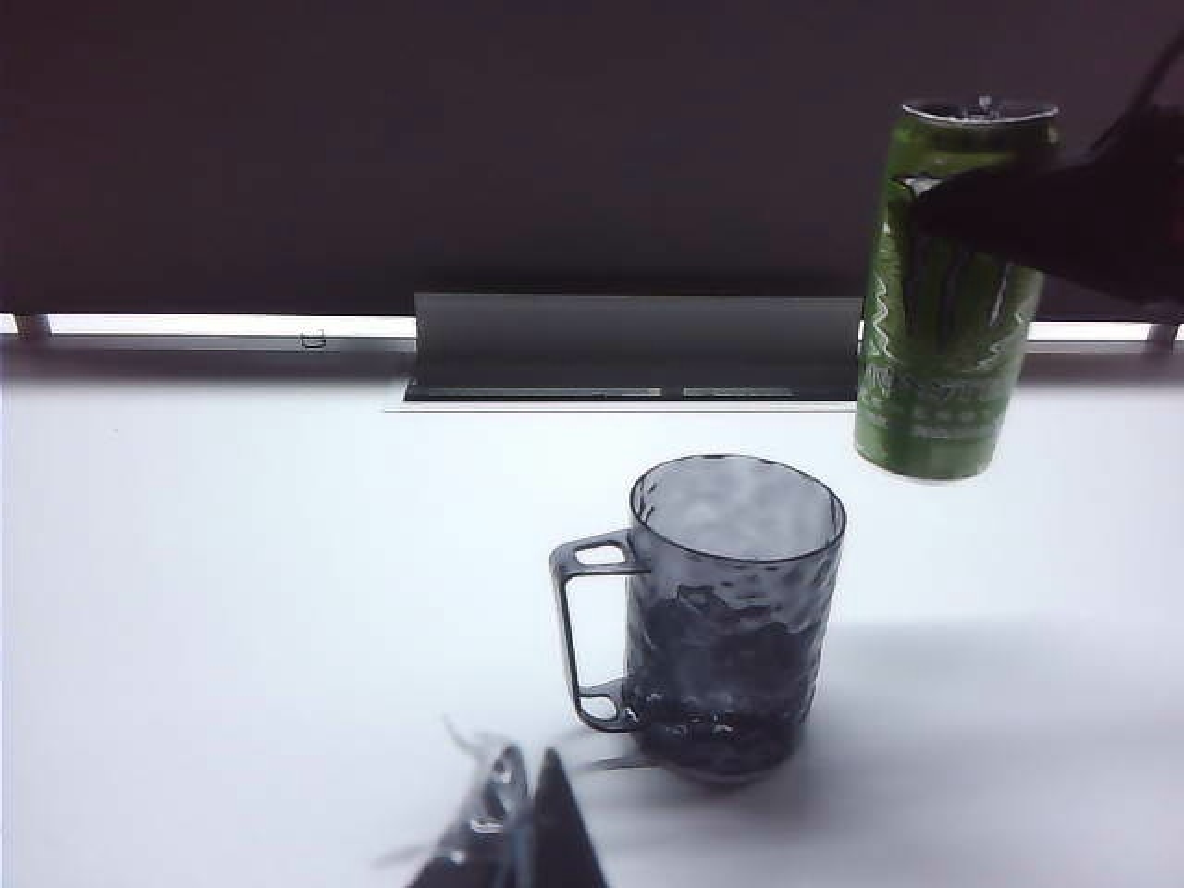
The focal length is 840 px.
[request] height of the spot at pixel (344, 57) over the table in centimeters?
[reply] Approx. 21.9 centimeters
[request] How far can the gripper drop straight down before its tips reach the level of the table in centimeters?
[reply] Approx. 16.8 centimeters
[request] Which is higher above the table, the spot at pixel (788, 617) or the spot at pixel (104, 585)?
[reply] The spot at pixel (788, 617)
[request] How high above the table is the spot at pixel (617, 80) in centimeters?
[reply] Approx. 21.0 centimeters
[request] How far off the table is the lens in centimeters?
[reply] Approx. 24.5 centimeters
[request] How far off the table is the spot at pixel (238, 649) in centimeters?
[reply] Approx. 0.0 centimeters
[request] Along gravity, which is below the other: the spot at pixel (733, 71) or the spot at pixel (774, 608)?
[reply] The spot at pixel (774, 608)
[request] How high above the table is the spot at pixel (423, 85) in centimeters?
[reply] Approx. 20.2 centimeters
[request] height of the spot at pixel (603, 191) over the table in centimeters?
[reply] Approx. 13.0 centimeters
